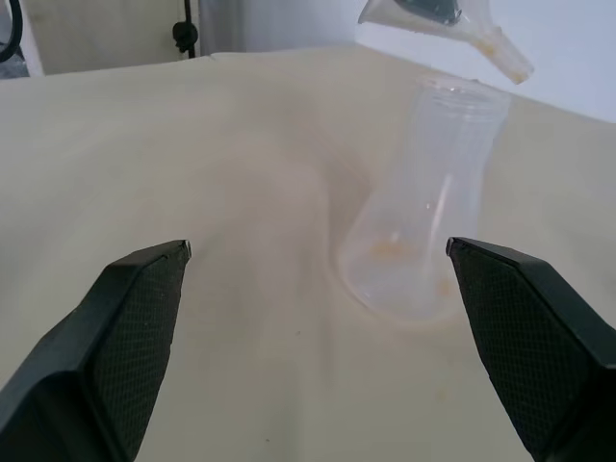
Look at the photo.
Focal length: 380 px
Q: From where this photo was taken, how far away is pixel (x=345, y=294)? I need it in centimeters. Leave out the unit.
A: 21.8
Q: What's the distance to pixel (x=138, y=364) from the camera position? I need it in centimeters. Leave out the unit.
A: 6.8
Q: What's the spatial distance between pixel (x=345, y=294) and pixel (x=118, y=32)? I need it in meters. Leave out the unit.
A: 0.904
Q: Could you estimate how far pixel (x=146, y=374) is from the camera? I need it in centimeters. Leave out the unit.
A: 7.1
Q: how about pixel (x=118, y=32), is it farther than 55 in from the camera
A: No.
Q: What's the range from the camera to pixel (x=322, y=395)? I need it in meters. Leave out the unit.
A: 0.166
